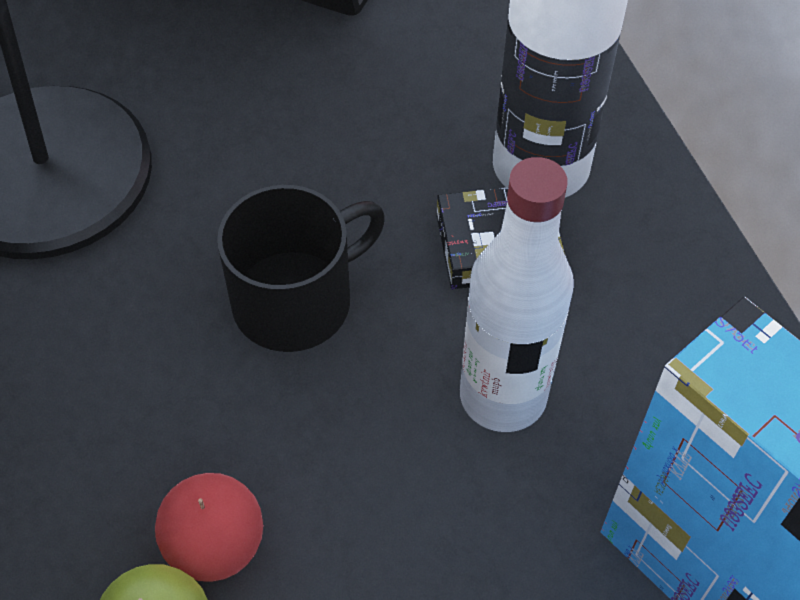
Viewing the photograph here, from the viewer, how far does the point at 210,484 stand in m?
0.707

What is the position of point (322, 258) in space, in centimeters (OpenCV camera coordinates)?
(-5.6, -3.0, 85.9)

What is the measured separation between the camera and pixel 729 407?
55.8 cm

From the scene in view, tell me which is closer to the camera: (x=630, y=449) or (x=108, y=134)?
(x=630, y=449)

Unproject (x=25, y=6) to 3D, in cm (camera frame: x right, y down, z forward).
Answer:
(-31.9, -25.0, 100.6)

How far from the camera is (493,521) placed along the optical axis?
755 mm

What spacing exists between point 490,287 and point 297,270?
0.734 ft

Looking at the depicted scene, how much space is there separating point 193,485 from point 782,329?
0.350 metres

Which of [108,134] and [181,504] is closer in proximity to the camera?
[181,504]

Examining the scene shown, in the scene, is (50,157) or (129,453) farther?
(50,157)

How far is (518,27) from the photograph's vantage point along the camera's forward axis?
0.772 m

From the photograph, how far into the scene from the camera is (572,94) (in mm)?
798

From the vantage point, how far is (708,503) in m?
0.619

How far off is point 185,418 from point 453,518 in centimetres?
19.2

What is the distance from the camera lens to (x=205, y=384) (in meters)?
0.808

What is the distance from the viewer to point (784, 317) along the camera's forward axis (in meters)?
0.840

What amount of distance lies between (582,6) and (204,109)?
0.342 m

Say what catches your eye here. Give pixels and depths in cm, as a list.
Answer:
- mug (291, 253): 86.3 cm
